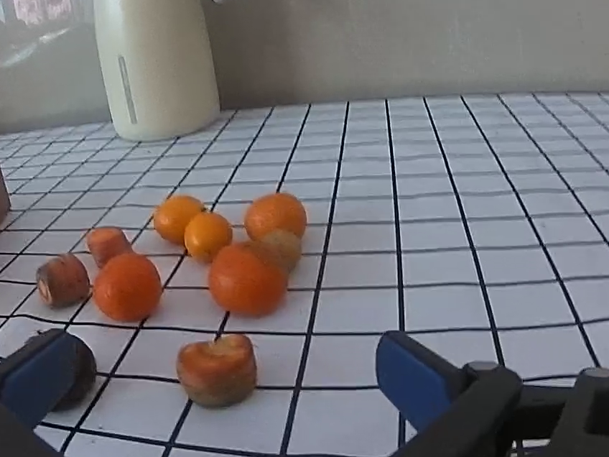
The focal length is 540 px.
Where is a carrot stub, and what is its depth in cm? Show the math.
Pixel: (218, 371)
Opposite edges: (179, 381), (256, 363)
Size in the image = √((256 - 179)² + (381 - 363)²) = 79 px
True size ≈ 3.4 cm
Depth = focal length × true size / size in the image = 540 × 3.4 / 79 = 23.2 cm
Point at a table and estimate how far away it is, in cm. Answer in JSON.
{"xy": [564, 225], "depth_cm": 30.6}
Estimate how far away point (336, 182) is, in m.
0.428
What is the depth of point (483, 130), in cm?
49.1
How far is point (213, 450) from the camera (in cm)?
20.4
